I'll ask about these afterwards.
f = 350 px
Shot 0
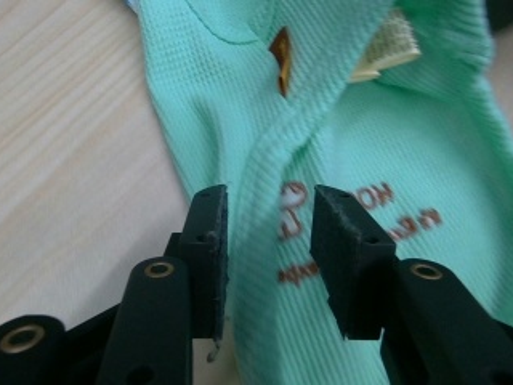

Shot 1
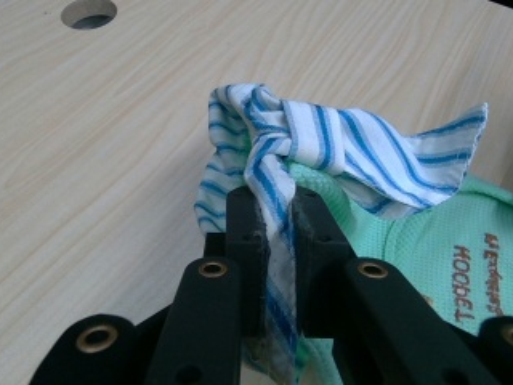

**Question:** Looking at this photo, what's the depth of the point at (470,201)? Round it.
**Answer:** 0.23 m

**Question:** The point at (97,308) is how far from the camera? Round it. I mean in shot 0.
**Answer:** 0.12 m

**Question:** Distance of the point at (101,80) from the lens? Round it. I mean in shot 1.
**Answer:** 0.26 m

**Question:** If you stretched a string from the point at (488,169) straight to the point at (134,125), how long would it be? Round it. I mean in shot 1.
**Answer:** 0.25 m

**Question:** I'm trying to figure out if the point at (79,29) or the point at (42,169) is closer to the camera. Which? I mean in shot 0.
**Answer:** The point at (42,169)

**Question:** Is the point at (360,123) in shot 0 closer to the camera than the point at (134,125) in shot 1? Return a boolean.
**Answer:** True

